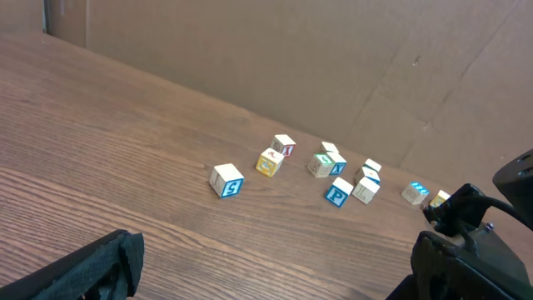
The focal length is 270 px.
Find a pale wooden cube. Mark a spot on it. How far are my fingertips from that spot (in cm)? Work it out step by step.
Where the fingertips would meet: at (264, 246), depth ~ 9.5 cm
Pale wooden cube: at (226, 179), depth ~ 34.2 cm
Ahead = object depth - fingertip depth = 34.2 - 9.5 = 24.7 cm
Right of the fingertips ~ -5.0 cm
Down from the fingertips ~ 0.2 cm
Total distance = sqrt(ahead**2 + right**2 + down**2) = sqrt(24.7**2 + (-5.0)**2 + 0.2**2) = 25.2 cm
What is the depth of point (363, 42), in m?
0.534
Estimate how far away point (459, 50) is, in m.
0.517
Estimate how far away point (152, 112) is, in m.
0.468
